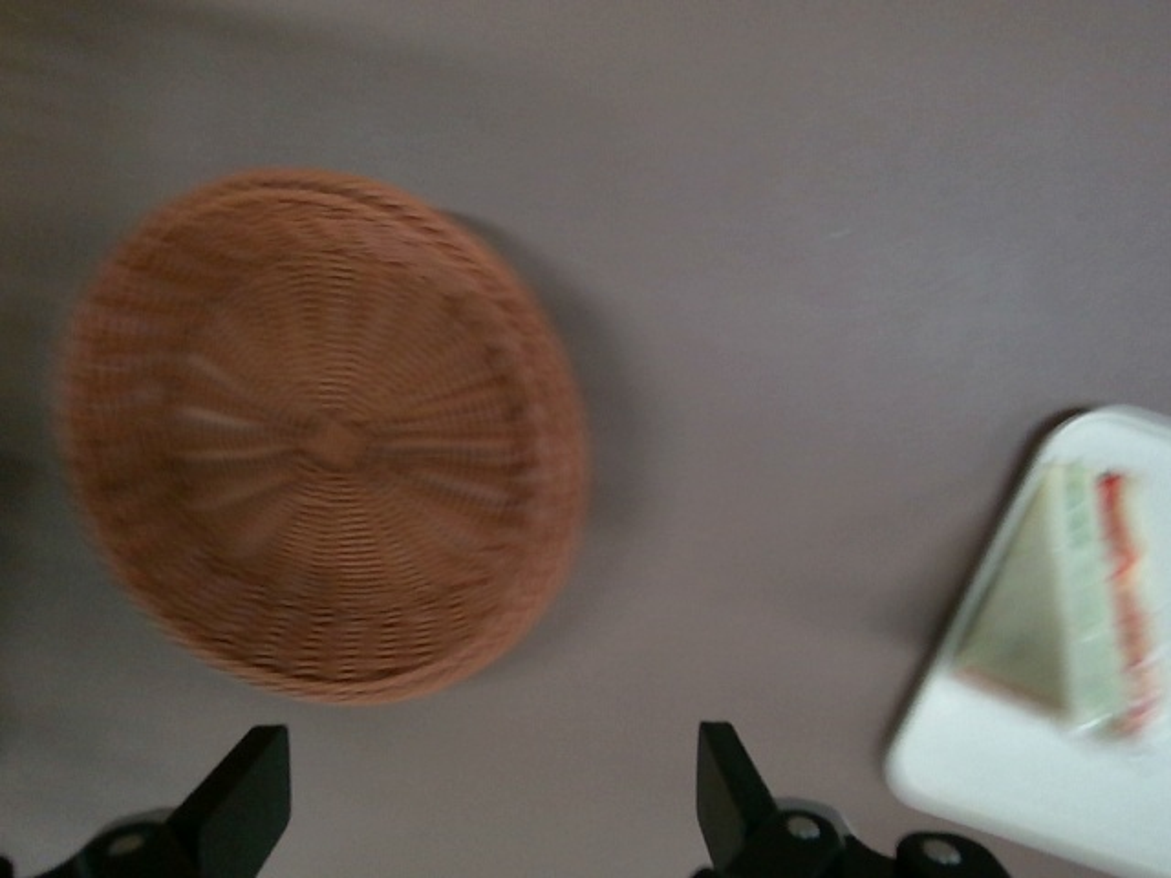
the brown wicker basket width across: 28.8 cm
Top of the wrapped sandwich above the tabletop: 4.3 cm
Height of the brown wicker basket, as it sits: 5.8 cm
